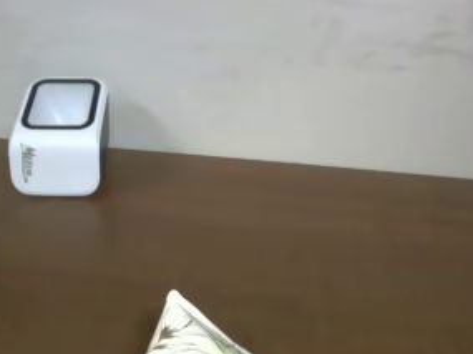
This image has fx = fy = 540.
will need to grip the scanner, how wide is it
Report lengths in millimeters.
88
